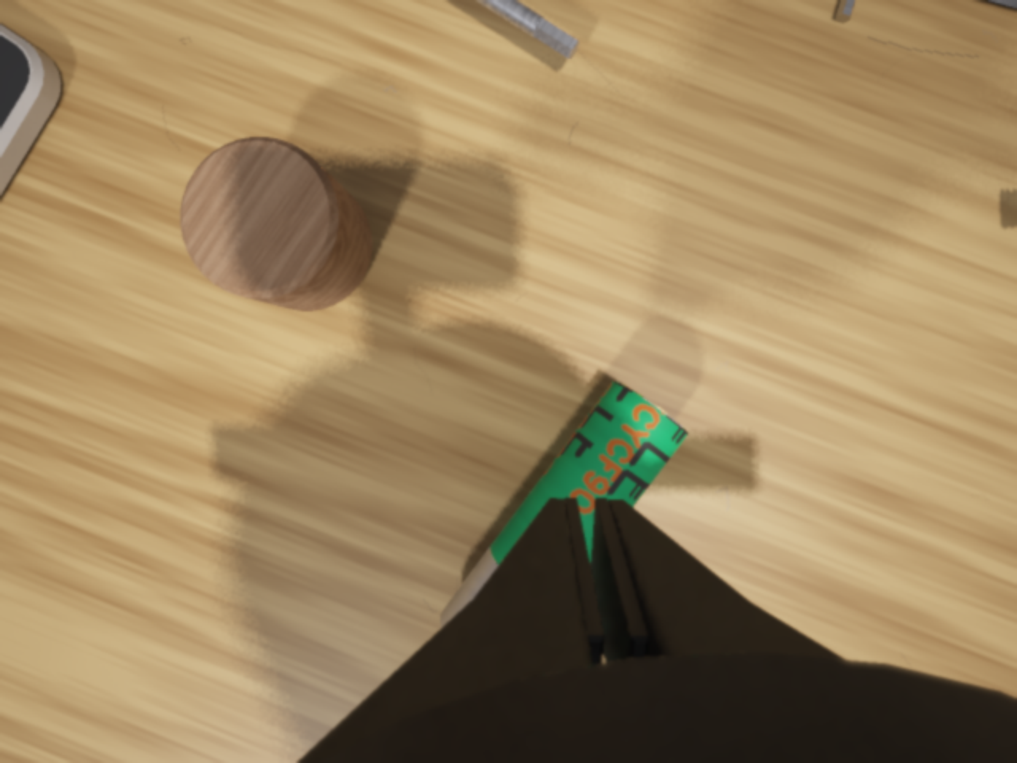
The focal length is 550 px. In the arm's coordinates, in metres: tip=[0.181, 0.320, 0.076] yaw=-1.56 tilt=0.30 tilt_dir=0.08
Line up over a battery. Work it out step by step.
Battery: pixel (590, 471)
Where the gripper would land: (569, 495)
Gap right in the image ≈ 0.004 m
Gap up in the image ≈ 0.005 m
Image right, in the arm's axes = (cos(yaw), sin(yaw)) = (cos(-1.56), sin(-1.56)) = (0.011, -1.000)
Image up, in the arm's axes = (-sin(yaw), cos(yaw)) = (1.000, 0.011)
Move = gap right * image right + gap up * image up = 0.004 * (0.011, -1.000) + 0.005 * (1.000, 0.011) = (0.005, -0.004) m
New position = tip + move = (0.181, 0.320) + (0.005, -0.004) = (0.186, 0.316) m
Distance to move = sqrt(0.005^2 + (-0.004)^2) = 0.006 m
Lined up to begin with (within 0.02 m)? 0.006 < 0.02, so yes
